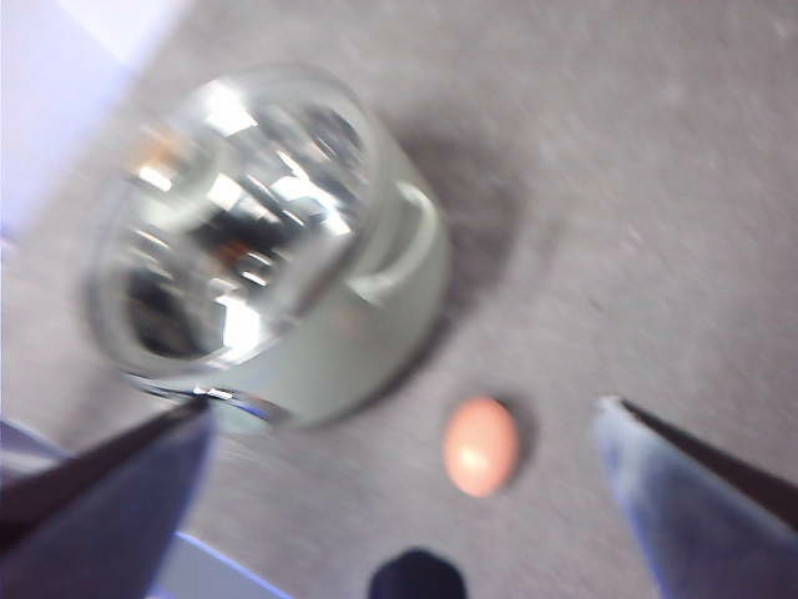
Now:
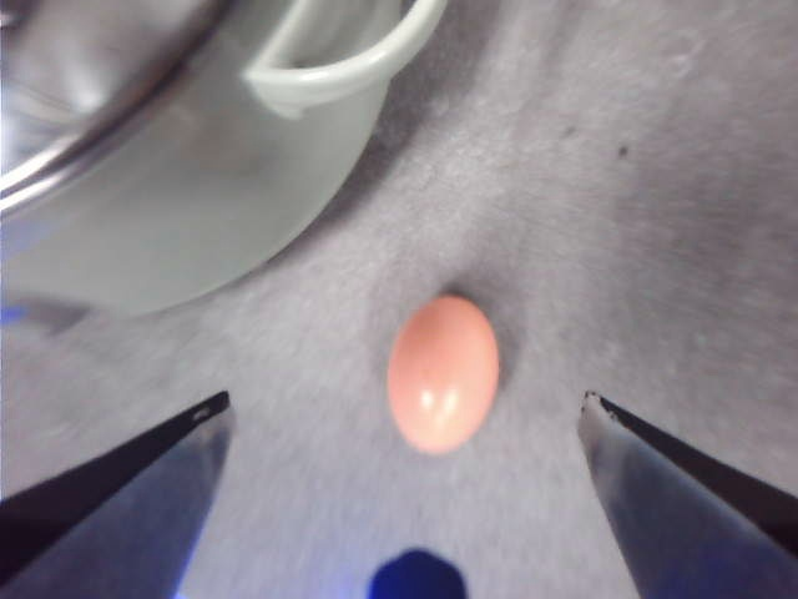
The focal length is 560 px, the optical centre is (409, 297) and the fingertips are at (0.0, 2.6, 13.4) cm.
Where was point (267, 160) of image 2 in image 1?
[371, 329]
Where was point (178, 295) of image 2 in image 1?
[330, 406]
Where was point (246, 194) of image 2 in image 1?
[361, 344]
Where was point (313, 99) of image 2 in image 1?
[385, 293]
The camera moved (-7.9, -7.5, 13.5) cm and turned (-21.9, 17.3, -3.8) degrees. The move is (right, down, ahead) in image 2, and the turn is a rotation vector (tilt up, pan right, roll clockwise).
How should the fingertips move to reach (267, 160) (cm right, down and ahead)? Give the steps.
Match in image 1: (371, 329)
Lens distortion: small
With the camera's turn undone = (371, 329) rotated by (21.9, -17.3, 3.8) degrees = (188, 91)
Parallax in x = 188 − 267 = -79 px
Pixels from centre = 188 − 409 = -221 px
Depth = (focal length × move right − pixels from centre × move ahead) / parallax = (560 × (-7.9) − (-221) × 13.5) / (-79) = (-4424 − (-2983.5)) / (-79) = -1440.5 / (-79) = 18.2 cm
Right of the camera = (x − centre x) × depth / focal length = (267 − 409) × 18.2 / 560 = -4.6 cm
Down from the camera = (y − centre y) × depth / focal length = (160 − 297) × 18.2 / 560 = -4.5 cm
Offset = (right, down, depth) − fingertips = (-4.6, -4.5, 18.2) − (0.0, 2.6, 13.4) = (-4.6, -7.1, 4.8) cm
Is that point where the fingertips would close? no
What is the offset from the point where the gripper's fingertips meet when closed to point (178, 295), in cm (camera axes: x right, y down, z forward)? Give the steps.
Match in image 1: (330, 406)
Lens distortion: small
With the camera's turn undone = (330, 406) rotated by (21.9, -17.3, 3.8) degrees = (141, 176)
Parallax in y = 176 − 295 = -119 px
Pixels from centre = 176 − 297 = -121 px
Depth = (focal length × move down − pixels from centre × move ahead) / parallax = (560 × (-7.5) − (-121) × 13.5) / (-119) = (-4200 − (-1633.5)) / (-119) = -2566.5 / (-119) = 21.6 cm
Right of the camera = (x − centre x) × depth / focal length = (178 − 409) × 21.6 / 560 = -8.9 cm
Down from the camera = (y − centre y) × depth / focal length = (295 − 297) × 21.6 / 560 = -0.1 cm
Offset = (right, down, depth) − fingertips = (-8.9, -0.1, 21.6) − (0.0, 2.6, 13.4) = (-8.9, -2.7, 8.2) cm
Is that point where the fingertips would close? no
